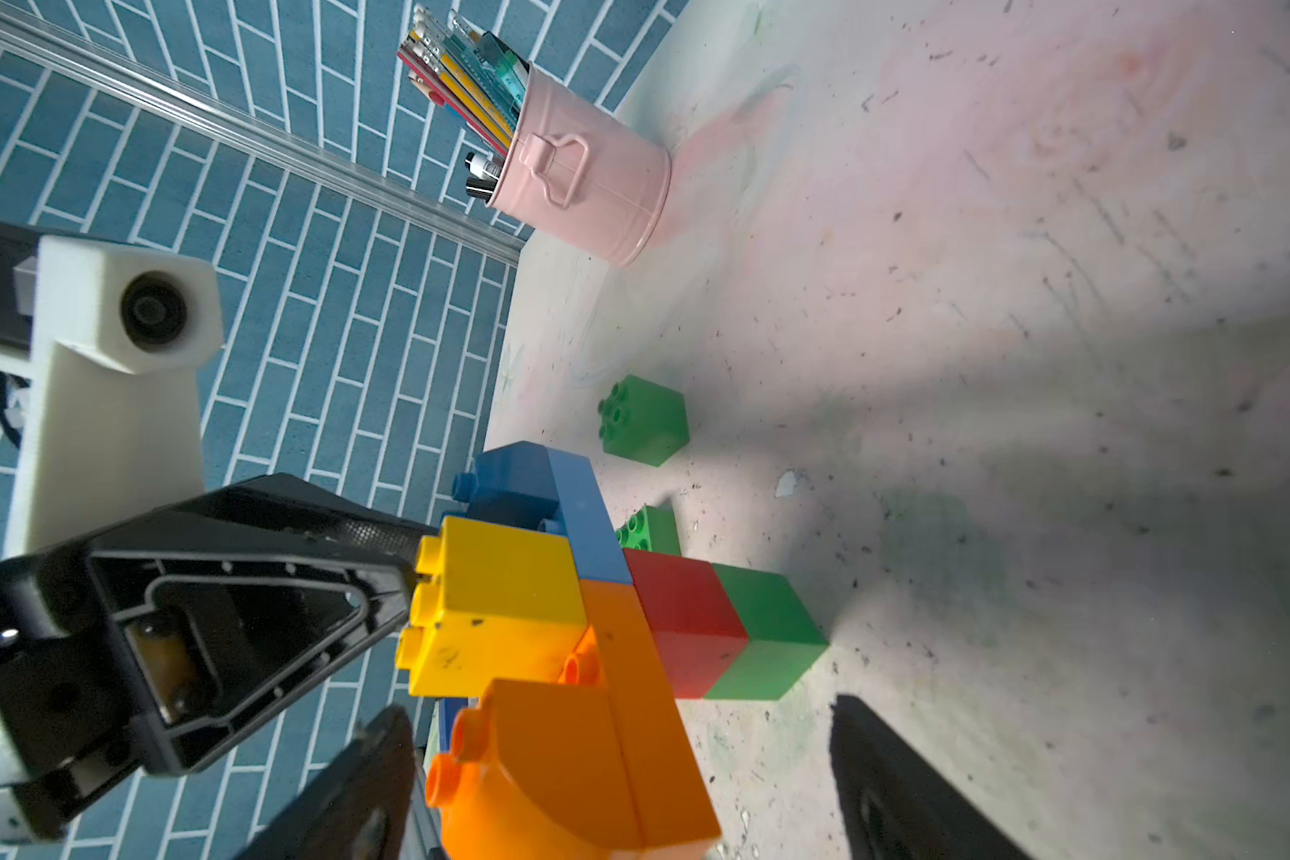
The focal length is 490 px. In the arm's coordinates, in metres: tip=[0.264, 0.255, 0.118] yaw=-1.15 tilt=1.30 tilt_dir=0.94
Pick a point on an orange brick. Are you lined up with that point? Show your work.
Orange brick: pixel (567, 767)
Spot straight below the gripper: (942, 733)
Gap right in the picture ≈ -0.008 m
Gap up in the picture ≈ -0.007 m
Picture right, in the arm's axes = (cos(yaw), sin(yaw)) = (cos(-1.15), sin(-1.15)) = (0.408, -0.913)
Picture up, in the arm's axes = (-sin(yaw), cos(yaw)) = (0.913, 0.408)
Move = gap right × picture right + gap up × picture up = -0.008 × (0.408, -0.913) + (-0.007) × (0.913, 0.408) = (-0.010, 0.004) m
New position = tip + move = (0.264, 0.255) + (-0.010, 0.004) = (0.254, 0.259) m
Length of the move = √((-0.010)² + 0.004²) = 0.011 m
Lined up (within 0.02 m)? 0.011 < 0.02, so yes
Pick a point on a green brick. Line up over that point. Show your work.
Green brick: pixel (763, 629)
Spot straight below the gripper: (942, 733)
Gap right in the picture ≈ -0.032 m
Gap up in the picture ≈ 0.029 m
Picture right, in the arm's axes = (cos(yaw), sin(yaw)) = (cos(-1.15), sin(-1.15)) = (0.408, -0.913)
Picture up, in the arm's axes = (-sin(yaw), cos(yaw)) = (0.913, 0.408)
Move = gap right × picture right + gap up × picture up = -0.032 × (0.408, -0.913) + 0.029 × (0.913, 0.408) = (0.013, 0.041) m
New position = tip + move = (0.264, 0.255) + (0.013, 0.041) = (0.277, 0.296) m
Length of the move = √(0.013² + 0.041²) = 0.043 m
Lined up before moving (within 0.02 m)? 0.043 ≥ 0.02, so no
